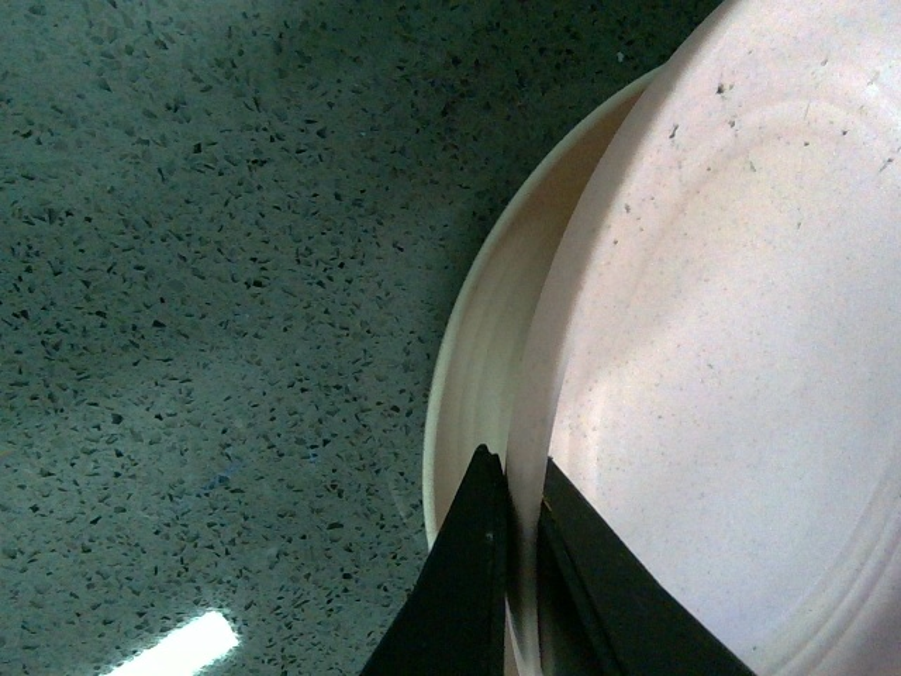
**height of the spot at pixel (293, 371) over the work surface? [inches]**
0.0

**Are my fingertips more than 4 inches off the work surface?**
no

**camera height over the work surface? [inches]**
6.0

